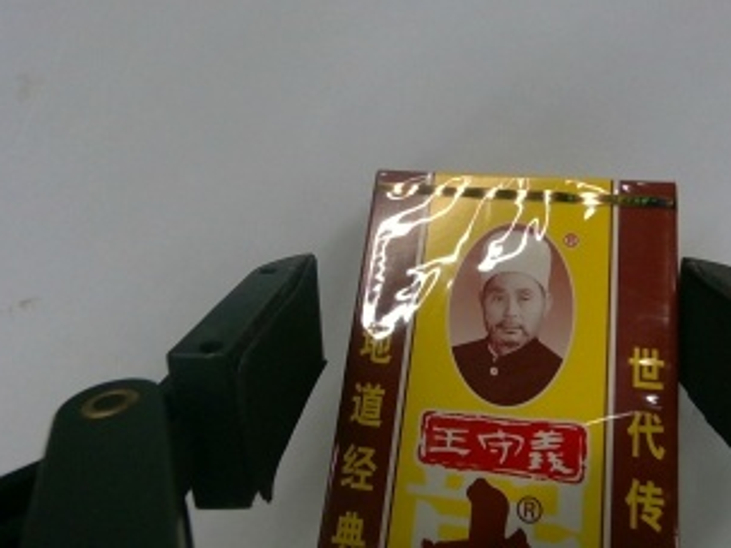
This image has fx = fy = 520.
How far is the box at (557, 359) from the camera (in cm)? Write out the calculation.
True size ≈ 5.8 cm
Edges: (347, 359), (674, 359)
Size in pixels = 674 - 347 = 327 px
Depth = focal length × true size / size in pixels = 520 × 5.8 / 327 = 9.2 cm
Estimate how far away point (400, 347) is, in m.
0.10
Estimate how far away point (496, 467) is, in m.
0.09
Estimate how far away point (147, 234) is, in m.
0.14
